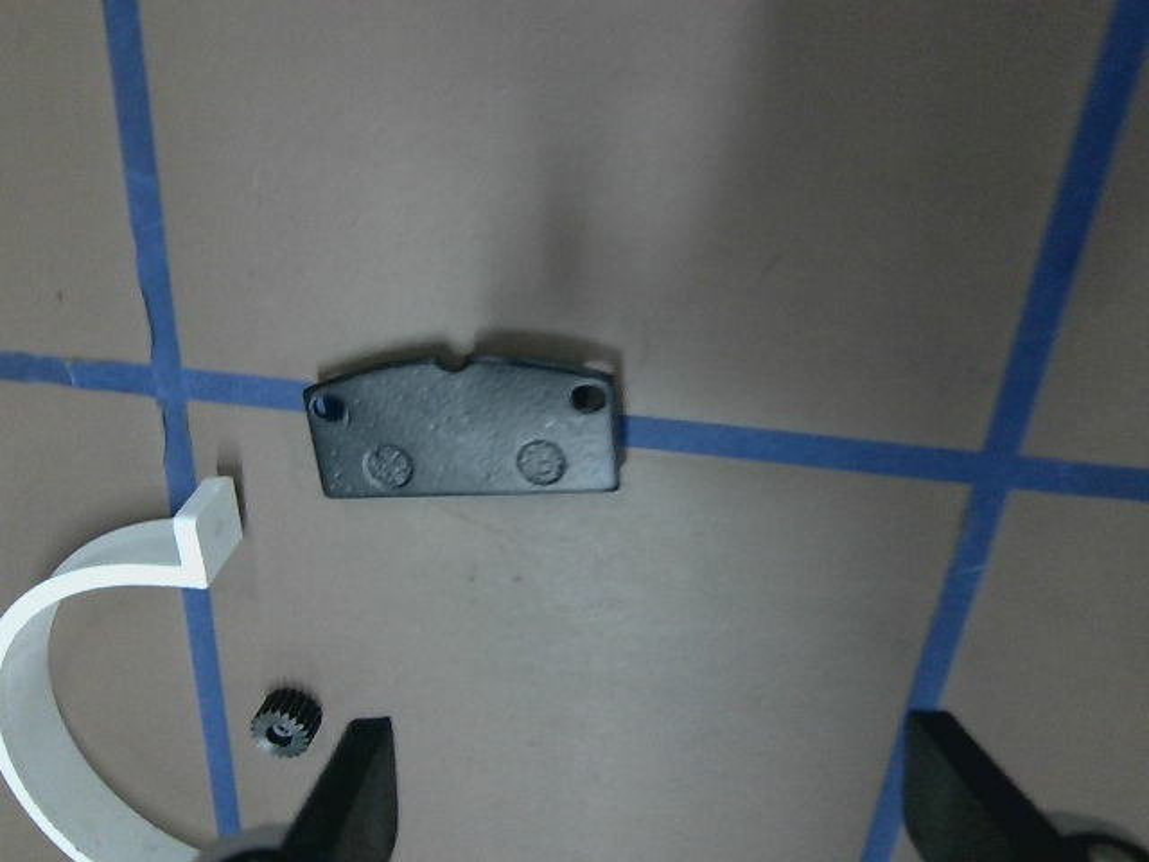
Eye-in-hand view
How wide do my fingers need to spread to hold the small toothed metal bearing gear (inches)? 0.8 inches
